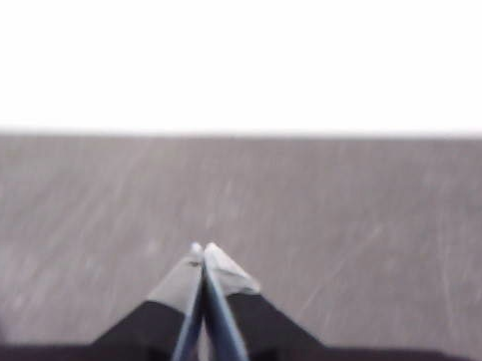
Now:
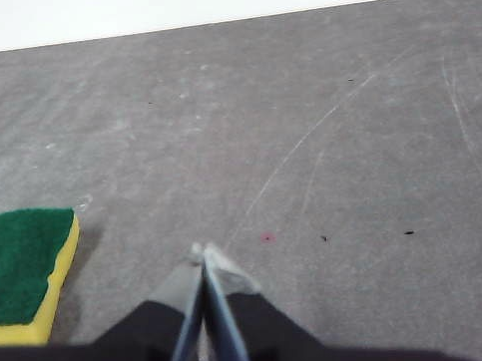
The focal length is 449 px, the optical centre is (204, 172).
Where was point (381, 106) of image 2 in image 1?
[383, 265]
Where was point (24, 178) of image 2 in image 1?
[65, 291]
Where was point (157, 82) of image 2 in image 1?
[186, 198]
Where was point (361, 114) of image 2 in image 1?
[365, 271]
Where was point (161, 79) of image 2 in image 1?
[189, 195]
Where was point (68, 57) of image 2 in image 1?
[105, 152]
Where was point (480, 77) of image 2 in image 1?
[471, 247]
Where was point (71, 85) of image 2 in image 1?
[108, 188]
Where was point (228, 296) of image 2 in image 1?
on the gripper
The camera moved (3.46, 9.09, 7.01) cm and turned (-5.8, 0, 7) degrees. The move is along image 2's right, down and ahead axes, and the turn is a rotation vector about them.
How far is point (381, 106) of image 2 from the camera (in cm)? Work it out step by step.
Same point in image 1: (383, 265)
Lens distortion: small
Without the rotation = (383, 265) rotated by (5.8, 0, -7) degrees = (388, 196)
Parallax in y = 196 − 106 = 90 px
Pixels from centre = 196 − 172 = 24 px
Depth = (focal length × move down − pixels from centre × move ahead) / parallax = (449 × 9.09 − 24 × 7.01) / 90 = (4081.41 − 168.24) / 90 = 3913.17 / 90 = 43.5 cm
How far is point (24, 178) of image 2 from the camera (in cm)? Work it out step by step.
Same point in image 1: (65, 291)
Lens distortion: small
Without the rotation = (65, 291) rotated by (5.8, 0, -7) degrees = (81, 259)
Parallax in y = 259 − 178 = 81 px
Pixels from centre = 259 − 172 = 87 px
Depth = (focal length × move down − pixels from centre × move ahead) / parallax = (449 × 9.09 − 87 × 7.01) / 81 = (4081.41 − 609.87) / 81 = 3471.54 / 81 = 42.9 cm
